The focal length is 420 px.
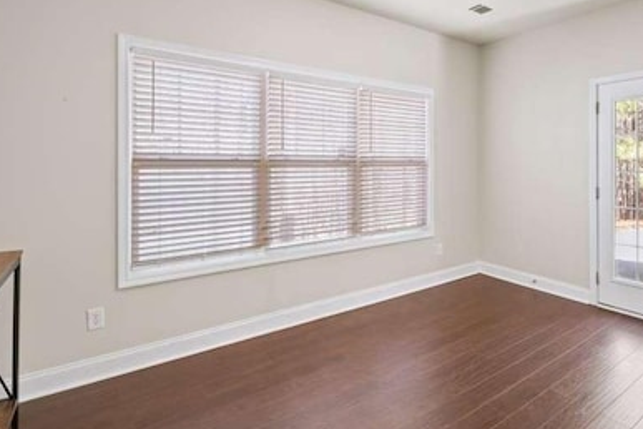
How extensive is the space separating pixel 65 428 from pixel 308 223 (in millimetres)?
1975

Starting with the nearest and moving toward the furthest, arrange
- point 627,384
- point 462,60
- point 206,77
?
point 627,384, point 206,77, point 462,60

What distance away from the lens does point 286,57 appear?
3.40 meters

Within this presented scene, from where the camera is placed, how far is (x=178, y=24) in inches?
116

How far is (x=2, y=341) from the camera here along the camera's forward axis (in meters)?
2.69

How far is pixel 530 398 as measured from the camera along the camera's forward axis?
96.4 inches

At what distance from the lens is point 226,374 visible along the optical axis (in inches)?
116

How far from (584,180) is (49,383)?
441cm

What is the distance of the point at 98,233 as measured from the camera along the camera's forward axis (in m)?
2.88

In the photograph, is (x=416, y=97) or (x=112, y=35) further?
(x=416, y=97)

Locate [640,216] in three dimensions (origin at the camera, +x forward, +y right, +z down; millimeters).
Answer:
(3397, 2817, 20)

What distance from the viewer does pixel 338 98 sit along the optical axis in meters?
3.75

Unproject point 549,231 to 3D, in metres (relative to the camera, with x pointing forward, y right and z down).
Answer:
(4.19, 2.40, 0.17)

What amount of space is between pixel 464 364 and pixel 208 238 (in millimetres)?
2004

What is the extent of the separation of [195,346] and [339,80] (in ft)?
7.91

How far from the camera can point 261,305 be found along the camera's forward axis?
11.6ft

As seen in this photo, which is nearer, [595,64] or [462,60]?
[595,64]

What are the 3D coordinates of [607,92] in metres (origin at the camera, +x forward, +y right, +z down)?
(3.50, 2.67, -1.14)

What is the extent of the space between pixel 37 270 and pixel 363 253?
7.99 ft

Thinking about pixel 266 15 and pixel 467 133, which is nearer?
pixel 266 15

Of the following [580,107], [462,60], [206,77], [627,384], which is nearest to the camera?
[627,384]

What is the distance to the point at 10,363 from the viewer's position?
2.75 meters

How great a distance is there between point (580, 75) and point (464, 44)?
1400mm
